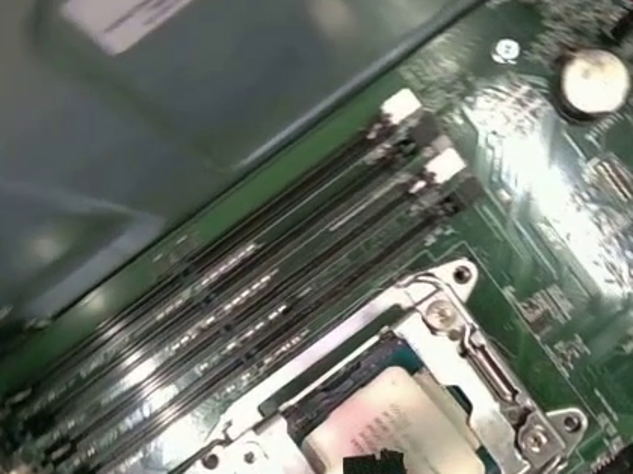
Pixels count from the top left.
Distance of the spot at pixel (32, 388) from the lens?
181 millimetres
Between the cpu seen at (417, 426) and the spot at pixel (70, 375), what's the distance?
104 millimetres
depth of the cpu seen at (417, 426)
171 millimetres
